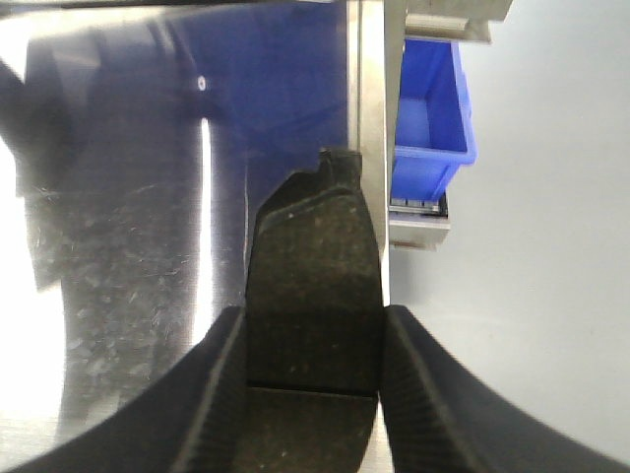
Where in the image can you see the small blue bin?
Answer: (432,118)
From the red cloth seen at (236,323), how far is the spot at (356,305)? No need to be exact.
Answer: not in the image
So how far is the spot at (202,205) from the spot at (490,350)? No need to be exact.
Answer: 0.91 m
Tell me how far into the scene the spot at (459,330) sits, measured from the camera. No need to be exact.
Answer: 1.11 m
